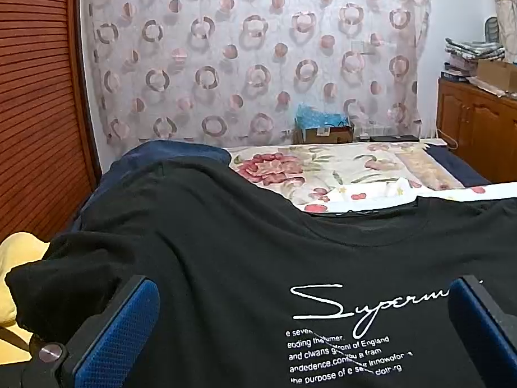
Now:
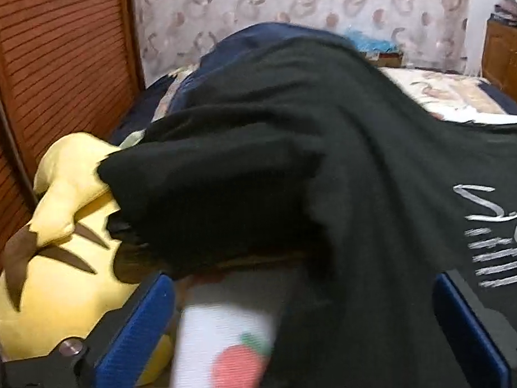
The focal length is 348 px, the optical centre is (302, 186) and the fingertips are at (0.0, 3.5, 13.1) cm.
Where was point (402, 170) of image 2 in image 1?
[223, 284]
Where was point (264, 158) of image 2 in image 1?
[92, 281]
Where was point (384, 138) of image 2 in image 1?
[208, 255]
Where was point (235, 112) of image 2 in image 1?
[88, 240]
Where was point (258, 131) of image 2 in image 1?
[98, 257]
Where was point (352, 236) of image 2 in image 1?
[147, 357]
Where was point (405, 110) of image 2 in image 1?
[253, 220]
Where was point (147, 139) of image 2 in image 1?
[47, 254]
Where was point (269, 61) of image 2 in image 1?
[131, 188]
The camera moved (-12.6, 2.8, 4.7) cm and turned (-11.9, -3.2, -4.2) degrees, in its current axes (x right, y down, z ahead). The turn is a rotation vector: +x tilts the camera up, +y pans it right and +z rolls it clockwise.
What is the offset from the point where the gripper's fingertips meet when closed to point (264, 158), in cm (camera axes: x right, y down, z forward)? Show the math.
Match in image 1: (92, 281)
Lens distortion: too large to triangulate
Depth ≈ 18.9 cm
Right of the camera = (x − centre x) × depth / focal length = (264 − 302) × 18.9 / 348 = -2.1 cm
Down from the camera = (y − centre y) × depth / focal length = (158 − 186) × 18.9 / 348 = -1.5 cm
From the fingertips = (right, down, depth) − fingertips = (-2.1, -1.5, 18.9) − (0.0, 3.5, 13.1) = (-2.1, -5.0, 5.8) cm
Would the fingertips close on that exact spot? no
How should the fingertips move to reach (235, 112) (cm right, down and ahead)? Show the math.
Match in image 1: (88, 240)
Lens distortion: too large to triangulate
Depth ≈ 22.4 cm
Right of the camera ≈ -4.4 cm
Down from the camera ≈ -4.9 cm
From the fingertips = (right, down, depth) − fingertips = (-4.4, -4.9, 22.4) − (0.0, 3.5, 13.1) = (-4.4, -8.4, 9.3) cm
Would the fingertips close on that exact spot? no
